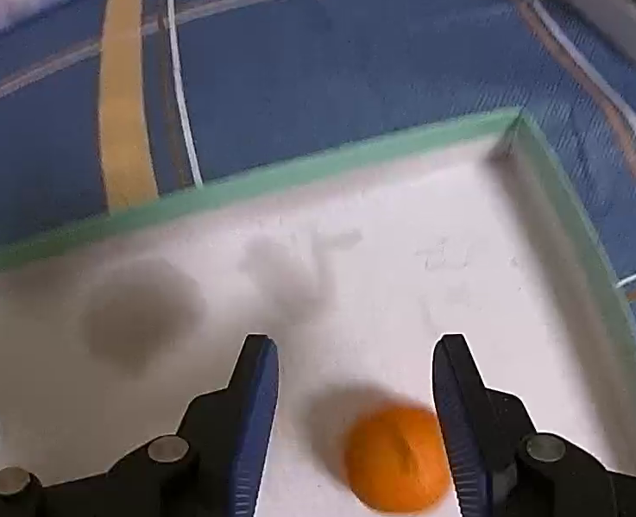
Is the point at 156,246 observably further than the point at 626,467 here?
Yes

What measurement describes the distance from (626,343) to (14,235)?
10.81 inches

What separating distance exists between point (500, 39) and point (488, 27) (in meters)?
0.01

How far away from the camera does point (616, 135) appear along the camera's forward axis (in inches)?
8.40

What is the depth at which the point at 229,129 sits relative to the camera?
0.791ft

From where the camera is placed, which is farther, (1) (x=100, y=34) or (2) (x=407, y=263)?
(1) (x=100, y=34)

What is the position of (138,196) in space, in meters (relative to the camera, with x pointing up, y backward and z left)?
(0.027, -0.234, 0.083)

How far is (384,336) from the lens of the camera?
0.20m

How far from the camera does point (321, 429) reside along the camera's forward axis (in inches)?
7.42

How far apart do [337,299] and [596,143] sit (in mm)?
137

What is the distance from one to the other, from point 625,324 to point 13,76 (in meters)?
0.36

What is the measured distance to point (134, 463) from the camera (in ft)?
0.25

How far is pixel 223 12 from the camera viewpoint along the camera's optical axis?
10.96 inches

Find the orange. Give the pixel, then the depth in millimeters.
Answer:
(397, 457), 151 millimeters

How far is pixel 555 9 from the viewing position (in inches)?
9.99

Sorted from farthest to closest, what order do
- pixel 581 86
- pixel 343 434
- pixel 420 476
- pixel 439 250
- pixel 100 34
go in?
pixel 100 34, pixel 581 86, pixel 439 250, pixel 343 434, pixel 420 476

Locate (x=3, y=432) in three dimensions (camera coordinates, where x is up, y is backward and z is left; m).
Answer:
(-0.082, -0.202, 0.143)

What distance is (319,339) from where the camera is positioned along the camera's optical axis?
202 millimetres
